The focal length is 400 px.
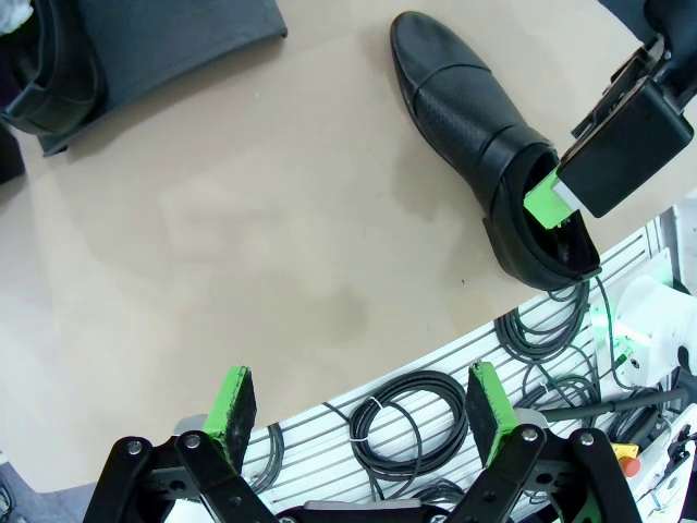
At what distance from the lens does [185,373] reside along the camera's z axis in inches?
13.32

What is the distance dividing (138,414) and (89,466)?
11.6 centimetres

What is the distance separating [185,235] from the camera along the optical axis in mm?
320

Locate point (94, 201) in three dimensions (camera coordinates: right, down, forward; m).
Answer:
(-0.228, -0.057, 0.302)

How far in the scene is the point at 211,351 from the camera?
1.112ft

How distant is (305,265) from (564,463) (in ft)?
0.909

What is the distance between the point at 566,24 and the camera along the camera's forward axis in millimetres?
339

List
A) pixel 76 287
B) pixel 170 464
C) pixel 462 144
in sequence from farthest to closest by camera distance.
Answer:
pixel 76 287, pixel 462 144, pixel 170 464

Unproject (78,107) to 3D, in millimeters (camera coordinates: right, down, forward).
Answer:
(-178, -104, 204)

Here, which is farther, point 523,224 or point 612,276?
point 612,276

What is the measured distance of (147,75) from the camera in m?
0.239

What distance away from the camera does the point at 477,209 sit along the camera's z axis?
355 mm

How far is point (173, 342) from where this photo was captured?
33.3cm

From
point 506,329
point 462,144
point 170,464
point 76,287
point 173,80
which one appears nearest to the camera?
point 170,464

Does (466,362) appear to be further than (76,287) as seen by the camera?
Yes

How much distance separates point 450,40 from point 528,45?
115mm

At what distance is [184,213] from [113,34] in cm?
16.4

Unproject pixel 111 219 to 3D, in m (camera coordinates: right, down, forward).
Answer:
(-0.210, -0.039, 0.307)

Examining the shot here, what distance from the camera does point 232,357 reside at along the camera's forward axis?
0.343 meters

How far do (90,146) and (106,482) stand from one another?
12.71 inches

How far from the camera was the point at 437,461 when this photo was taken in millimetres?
538

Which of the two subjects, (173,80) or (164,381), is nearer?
(173,80)

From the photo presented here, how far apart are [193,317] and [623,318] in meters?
0.633
